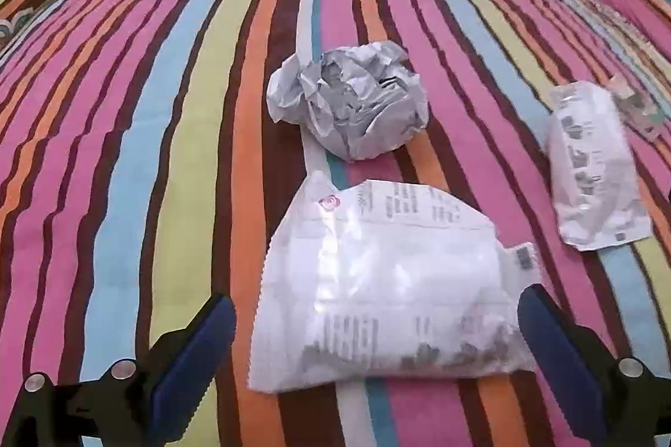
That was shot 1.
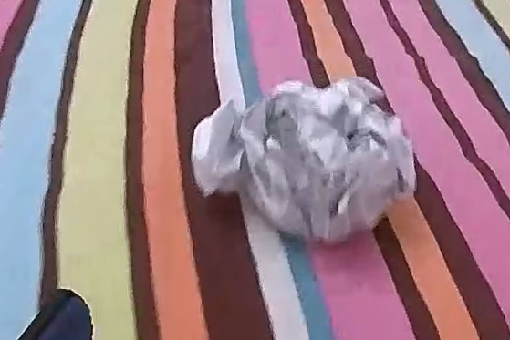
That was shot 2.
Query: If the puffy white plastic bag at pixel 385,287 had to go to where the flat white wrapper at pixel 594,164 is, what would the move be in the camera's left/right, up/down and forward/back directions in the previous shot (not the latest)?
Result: 115 mm right, 49 mm up, 51 mm forward
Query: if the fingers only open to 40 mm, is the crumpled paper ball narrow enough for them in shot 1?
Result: Nope
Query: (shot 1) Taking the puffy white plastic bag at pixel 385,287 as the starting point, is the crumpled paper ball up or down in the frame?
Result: Up
